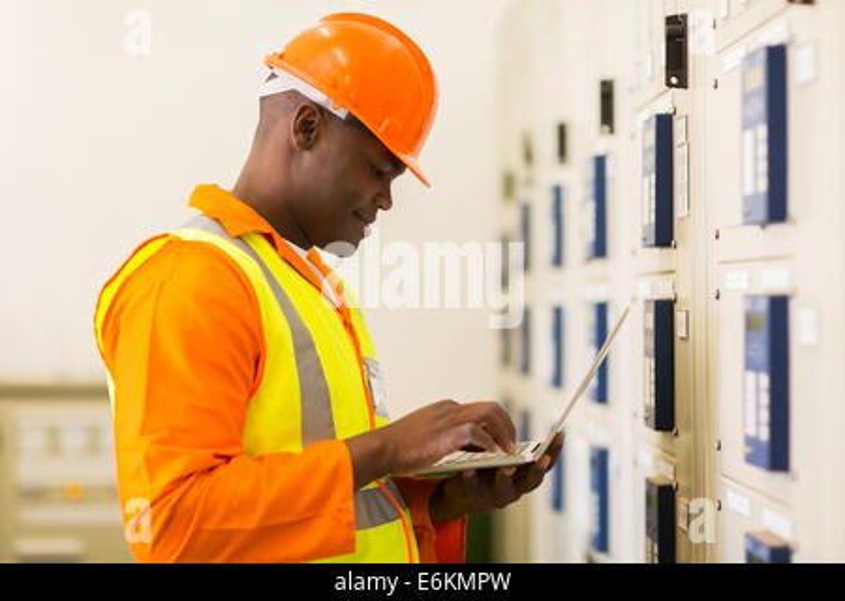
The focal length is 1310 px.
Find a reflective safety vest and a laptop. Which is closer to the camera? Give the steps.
Reflective safety vest: at (307, 378), depth ≈ 187.0 cm
Laptop: at (530, 446), depth ≈ 212.8 cm
Depths: 187.0 < 212.8
Answer: reflective safety vest
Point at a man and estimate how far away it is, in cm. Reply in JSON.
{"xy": [291, 340], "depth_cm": 186.0}
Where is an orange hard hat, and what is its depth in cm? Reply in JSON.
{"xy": [368, 77], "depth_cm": 194.9}
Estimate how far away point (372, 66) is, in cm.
195.5
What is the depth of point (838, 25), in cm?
175.5
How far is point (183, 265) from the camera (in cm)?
177.5
